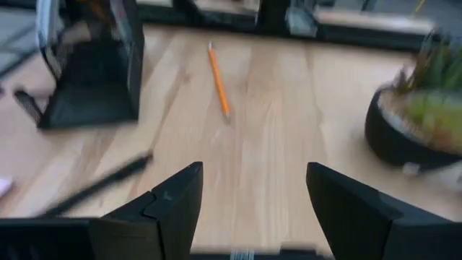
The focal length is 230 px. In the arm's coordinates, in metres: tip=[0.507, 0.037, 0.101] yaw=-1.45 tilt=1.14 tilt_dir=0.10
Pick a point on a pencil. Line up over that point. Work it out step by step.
Pencil: at (219, 84)
Where the gripper would land: (238, 249)
Error right in the picture ≈ -0.024 m
Error up in the picture ≈ 0.210 m
Picture right, in the arm's axes = (cos(yaw), sin(yaw)) = (cos(-1.45), sin(-1.45)) = (0.121, -0.993)
Picture up, in the arm's axes = (-sin(yaw), cos(yaw)) = (0.993, 0.121)
Move = error right × picture right + error up × picture up = -0.024 × (0.121, -0.993) + 0.210 × (0.993, 0.121) = (0.206, 0.049) m
Goal = tip + move = (0.507, 0.037) + (0.206, 0.049) = (0.713, 0.086) m
Length of the move = √(0.206² + 0.049²) = 0.212 m
Lined up to begin with (within 0.02 m)? 0.212 ≥ 0.02, so no
